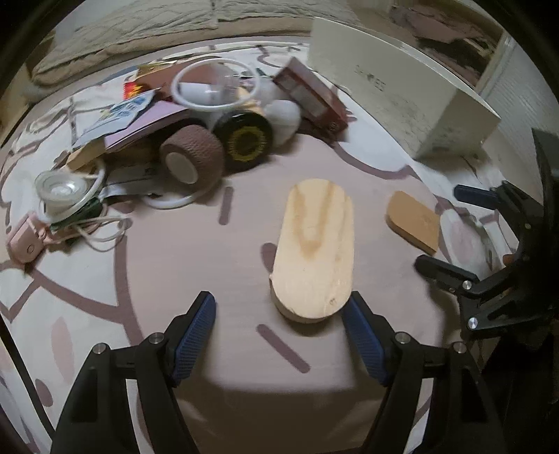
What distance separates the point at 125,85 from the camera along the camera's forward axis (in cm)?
15.2

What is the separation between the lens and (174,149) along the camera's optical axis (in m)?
0.121

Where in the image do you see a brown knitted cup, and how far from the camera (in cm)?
(192, 157), 12.2 cm

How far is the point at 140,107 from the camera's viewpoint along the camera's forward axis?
12.9cm

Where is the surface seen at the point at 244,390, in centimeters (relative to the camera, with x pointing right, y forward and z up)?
(-1.8, 9.6, -8.3)

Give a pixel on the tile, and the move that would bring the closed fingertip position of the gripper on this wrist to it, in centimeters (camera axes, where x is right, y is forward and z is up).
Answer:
(414,222), offset (11.4, 2.2, 4.9)

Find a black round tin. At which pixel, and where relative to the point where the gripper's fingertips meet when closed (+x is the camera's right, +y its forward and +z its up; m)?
(245, 138), offset (-0.024, 0.016, 0.110)

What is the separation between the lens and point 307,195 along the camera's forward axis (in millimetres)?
131

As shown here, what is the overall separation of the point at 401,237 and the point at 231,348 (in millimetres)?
146

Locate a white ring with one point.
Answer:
(217, 87)

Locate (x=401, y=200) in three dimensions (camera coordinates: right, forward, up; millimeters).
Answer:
(107, 162, 34)

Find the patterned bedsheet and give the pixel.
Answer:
(87, 279)

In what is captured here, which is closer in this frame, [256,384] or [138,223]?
[256,384]

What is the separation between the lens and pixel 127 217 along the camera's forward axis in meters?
0.137

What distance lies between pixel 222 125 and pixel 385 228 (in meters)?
0.144

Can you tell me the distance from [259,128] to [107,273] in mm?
155

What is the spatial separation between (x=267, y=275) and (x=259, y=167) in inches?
3.60

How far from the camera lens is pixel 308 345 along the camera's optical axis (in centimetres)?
11.1

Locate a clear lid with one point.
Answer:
[59,189]

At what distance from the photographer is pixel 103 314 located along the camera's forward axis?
0.101m

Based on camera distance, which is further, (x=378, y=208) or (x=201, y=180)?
(x=378, y=208)

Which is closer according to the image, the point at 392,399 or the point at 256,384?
the point at 392,399

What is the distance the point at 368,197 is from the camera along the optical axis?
0.167 m
